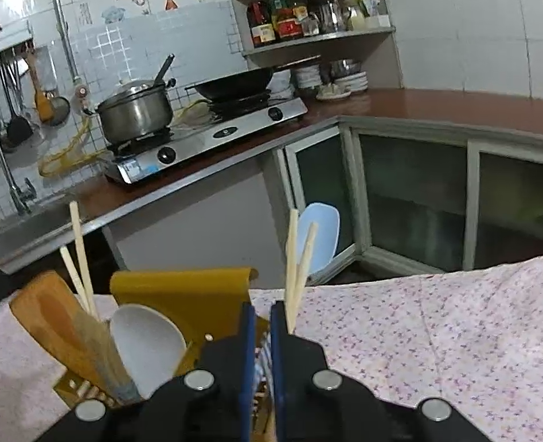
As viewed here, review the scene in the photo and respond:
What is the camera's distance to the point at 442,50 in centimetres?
133.5

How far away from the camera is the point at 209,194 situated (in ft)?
3.654

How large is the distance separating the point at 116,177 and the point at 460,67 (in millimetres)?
1468

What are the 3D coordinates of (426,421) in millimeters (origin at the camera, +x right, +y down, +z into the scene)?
(34, 44, 63)

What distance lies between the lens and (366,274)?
5.154 feet

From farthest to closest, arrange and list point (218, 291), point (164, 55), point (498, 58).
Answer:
point (164, 55) > point (498, 58) > point (218, 291)

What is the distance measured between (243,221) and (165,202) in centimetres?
30.8

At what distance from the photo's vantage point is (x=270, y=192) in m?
1.263

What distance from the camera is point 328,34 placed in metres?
1.400

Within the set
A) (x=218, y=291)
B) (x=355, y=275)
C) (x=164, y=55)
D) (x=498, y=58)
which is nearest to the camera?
(x=218, y=291)

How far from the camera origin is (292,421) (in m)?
0.071

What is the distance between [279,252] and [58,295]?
1183 mm

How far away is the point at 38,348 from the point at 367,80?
1.829 meters

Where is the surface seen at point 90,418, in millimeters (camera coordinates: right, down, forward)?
(-40, 44, 62)

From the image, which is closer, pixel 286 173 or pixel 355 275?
pixel 286 173

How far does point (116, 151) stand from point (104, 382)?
1.059 metres

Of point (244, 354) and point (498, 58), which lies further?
point (498, 58)

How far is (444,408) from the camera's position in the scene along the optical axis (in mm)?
66

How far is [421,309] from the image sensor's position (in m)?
0.351

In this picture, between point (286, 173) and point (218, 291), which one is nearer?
point (218, 291)

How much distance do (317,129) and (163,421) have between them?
124.9 centimetres

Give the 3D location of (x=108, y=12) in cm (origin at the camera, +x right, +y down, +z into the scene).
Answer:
(-67.9, -87.6, 117.6)

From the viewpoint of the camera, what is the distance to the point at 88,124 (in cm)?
125.3
